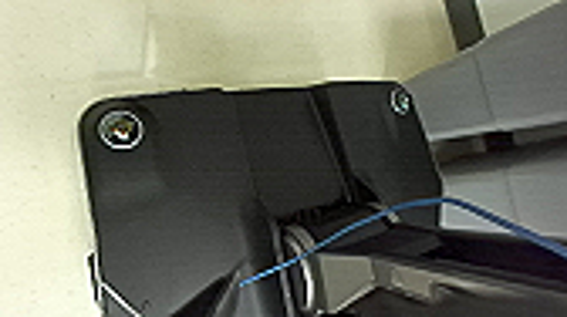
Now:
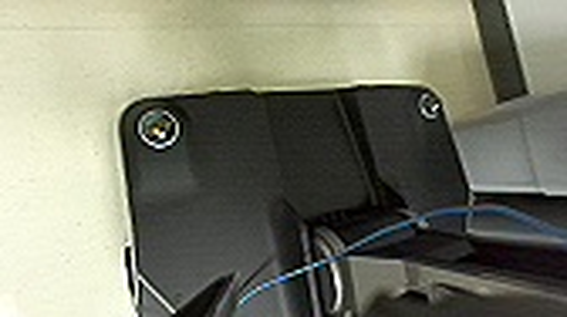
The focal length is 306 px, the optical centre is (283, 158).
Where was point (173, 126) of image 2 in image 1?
[136, 126]
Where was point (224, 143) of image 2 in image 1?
[192, 143]
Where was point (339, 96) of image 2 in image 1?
[311, 92]
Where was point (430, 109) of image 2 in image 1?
[401, 106]
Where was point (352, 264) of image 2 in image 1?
[322, 262]
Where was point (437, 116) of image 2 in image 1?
[407, 110]
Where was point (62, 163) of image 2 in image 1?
[22, 168]
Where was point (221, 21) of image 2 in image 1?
[190, 18]
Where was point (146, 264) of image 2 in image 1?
[110, 271]
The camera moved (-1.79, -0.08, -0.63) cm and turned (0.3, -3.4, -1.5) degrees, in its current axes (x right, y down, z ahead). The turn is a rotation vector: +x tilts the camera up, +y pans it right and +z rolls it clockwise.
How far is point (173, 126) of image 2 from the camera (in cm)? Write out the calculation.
In image 1: (136, 126)
Lens distortion: small
Without the rotation = (136, 126) rotated by (-0.3, 3.4, 1.5) degrees = (159, 125)
Shift in x = 159 - 173 = -14 px
Pixels from centre = 159 - 283 = -124 px
Depth = (focal length * move right - pixels from centre * move ahead) / shift = (306 * (-1.79) - (-124) * (-0.63)) / (-14) = (-547.74 - 78.12) / (-14) = -625.86 / (-14) = 44.7 cm
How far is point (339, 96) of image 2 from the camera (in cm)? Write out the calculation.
In image 1: (311, 92)
Lens distortion: small
Without the rotation = (311, 92) rotated by (-0.3, 3.4, 1.5) degrees = (331, 94)
Shift in x = 331 - 339 = -8 px, too small to triangulate
Depth ≈ 62.7 cm
